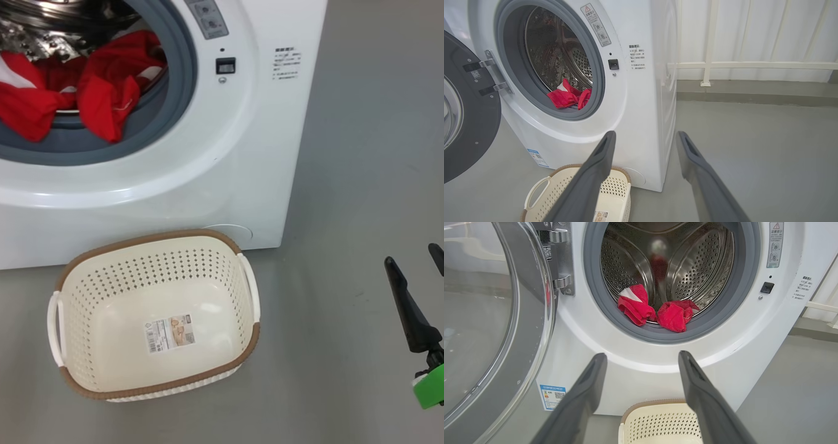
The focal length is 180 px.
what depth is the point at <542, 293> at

18.2 centimeters

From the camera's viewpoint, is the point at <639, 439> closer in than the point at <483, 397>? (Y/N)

N

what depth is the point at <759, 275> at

32.4 centimeters

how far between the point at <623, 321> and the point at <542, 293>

20.7 centimeters

